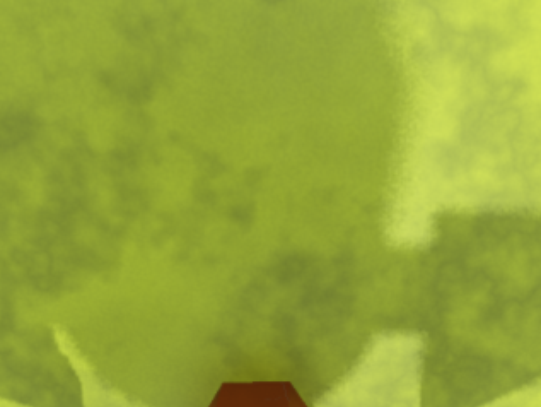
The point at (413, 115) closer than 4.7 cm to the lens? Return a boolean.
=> false
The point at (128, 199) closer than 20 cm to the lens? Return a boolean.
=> true
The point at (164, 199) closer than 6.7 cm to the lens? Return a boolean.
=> false
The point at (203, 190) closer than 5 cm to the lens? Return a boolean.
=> false
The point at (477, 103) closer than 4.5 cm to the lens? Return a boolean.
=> false
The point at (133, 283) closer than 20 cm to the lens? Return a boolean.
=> true
